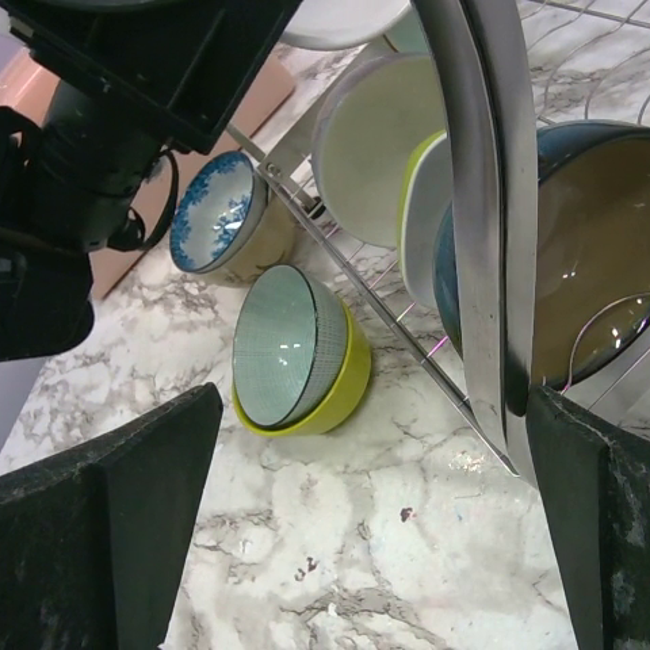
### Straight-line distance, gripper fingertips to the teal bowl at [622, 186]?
It's 14.2 cm.

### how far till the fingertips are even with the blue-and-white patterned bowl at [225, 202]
Still 34.7 cm.

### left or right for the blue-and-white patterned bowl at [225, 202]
I'm going with left.

